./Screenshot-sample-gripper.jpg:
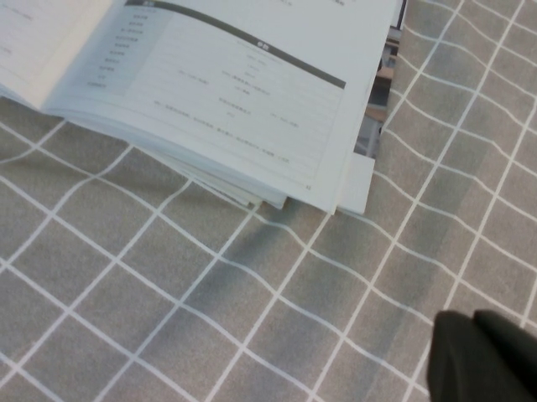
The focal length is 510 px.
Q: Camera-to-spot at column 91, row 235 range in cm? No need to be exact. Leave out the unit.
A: 31
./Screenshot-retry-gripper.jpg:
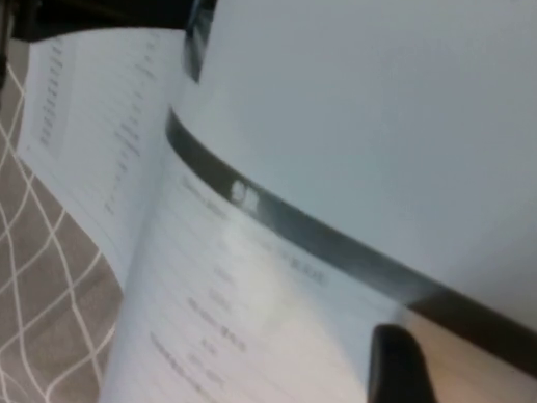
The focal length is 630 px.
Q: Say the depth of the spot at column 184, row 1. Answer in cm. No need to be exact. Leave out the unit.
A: 25
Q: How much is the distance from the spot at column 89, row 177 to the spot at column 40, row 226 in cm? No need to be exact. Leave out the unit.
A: 8
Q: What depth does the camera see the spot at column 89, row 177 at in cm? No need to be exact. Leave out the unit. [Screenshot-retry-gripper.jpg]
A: 34
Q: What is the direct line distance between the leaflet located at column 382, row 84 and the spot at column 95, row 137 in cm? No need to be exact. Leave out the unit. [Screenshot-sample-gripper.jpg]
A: 22
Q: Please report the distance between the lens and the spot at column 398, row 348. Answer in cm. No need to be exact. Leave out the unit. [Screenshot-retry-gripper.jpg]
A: 10
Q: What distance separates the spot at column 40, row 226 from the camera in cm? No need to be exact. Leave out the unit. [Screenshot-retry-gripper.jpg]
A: 40
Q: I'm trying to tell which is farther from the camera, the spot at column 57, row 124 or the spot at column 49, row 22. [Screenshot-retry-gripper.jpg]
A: spot at column 57, row 124
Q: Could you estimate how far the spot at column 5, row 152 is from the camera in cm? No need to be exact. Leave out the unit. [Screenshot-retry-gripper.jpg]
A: 45
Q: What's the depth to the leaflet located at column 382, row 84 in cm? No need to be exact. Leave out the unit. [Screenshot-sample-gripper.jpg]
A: 39
